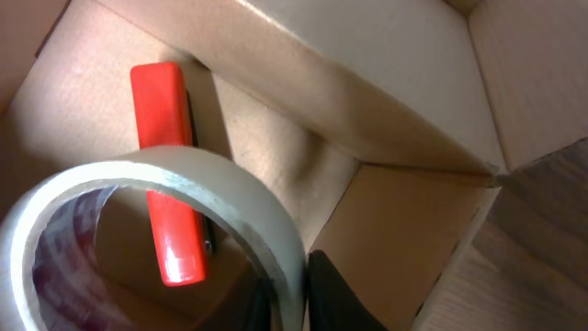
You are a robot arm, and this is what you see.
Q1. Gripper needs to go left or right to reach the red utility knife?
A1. left

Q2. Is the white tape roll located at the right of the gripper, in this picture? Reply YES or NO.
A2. NO

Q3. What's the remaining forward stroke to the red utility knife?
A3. 2.7 inches

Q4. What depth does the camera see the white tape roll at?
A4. 2.9 inches

